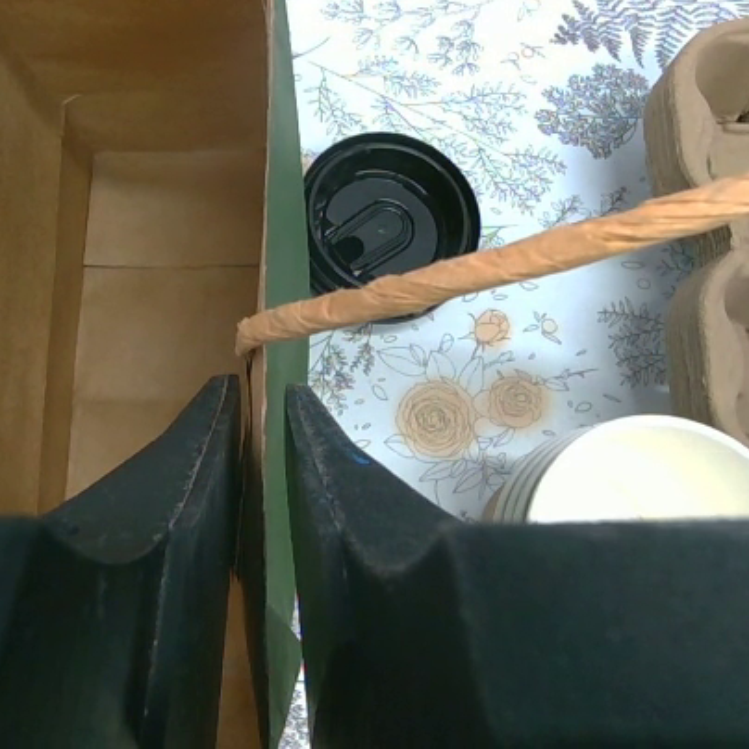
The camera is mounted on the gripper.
Along the camera's viewing axis, the black lid at <390, 203> is 0.364 m out.
The kraft cup at <638, 466> lies roughly 0.152 m from the fingertips.
In the photo, the black lid at <390, 203> is found to the right of the gripper.
